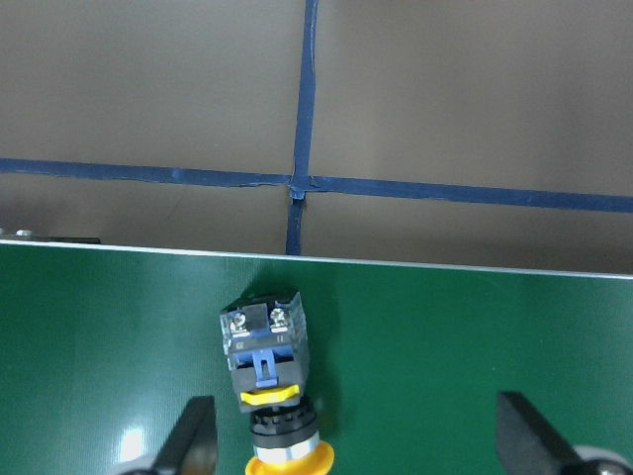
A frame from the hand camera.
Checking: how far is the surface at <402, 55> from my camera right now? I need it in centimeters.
28.8 centimeters
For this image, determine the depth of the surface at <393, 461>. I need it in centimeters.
21.7 centimeters
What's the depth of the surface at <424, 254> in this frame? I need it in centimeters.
28.7 centimeters
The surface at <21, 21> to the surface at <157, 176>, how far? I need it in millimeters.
137 millimeters
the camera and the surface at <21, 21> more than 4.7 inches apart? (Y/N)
Y
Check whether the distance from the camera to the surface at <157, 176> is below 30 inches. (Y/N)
Y
